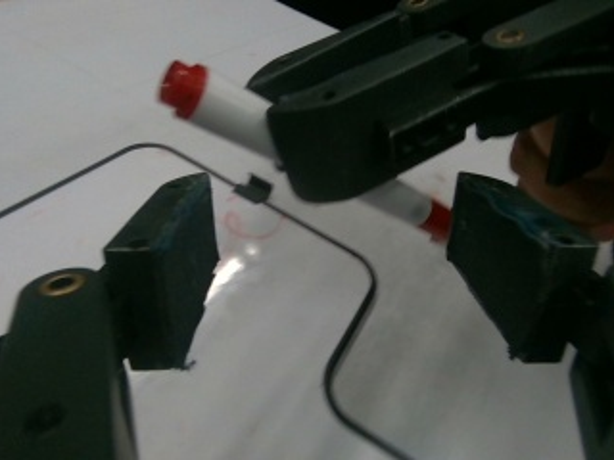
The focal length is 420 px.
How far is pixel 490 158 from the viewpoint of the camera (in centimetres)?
34.8

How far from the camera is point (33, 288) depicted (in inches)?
2.91

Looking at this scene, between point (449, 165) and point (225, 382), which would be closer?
point (225, 382)

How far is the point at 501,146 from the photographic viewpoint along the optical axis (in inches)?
14.50

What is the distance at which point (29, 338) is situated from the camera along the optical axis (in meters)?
0.063

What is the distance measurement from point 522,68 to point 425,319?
15.1cm

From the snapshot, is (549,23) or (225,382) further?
(225,382)

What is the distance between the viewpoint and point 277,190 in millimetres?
251

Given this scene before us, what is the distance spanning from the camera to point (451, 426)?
0.559 feet

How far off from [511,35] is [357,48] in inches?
1.30

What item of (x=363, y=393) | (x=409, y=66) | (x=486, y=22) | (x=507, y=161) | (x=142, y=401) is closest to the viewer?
(x=409, y=66)

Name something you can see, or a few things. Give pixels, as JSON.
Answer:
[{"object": "faint red ring", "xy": [248, 223]}]

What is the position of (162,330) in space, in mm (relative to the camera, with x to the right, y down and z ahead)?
(-28, 19, 79)

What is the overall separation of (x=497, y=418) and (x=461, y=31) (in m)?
0.156

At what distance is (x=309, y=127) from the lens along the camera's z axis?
7.8 cm

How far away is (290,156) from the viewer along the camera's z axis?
8.3 centimetres

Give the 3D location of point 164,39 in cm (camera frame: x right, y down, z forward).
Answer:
(-12.3, -16.4, 35.7)

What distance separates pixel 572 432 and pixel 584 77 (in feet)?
0.549
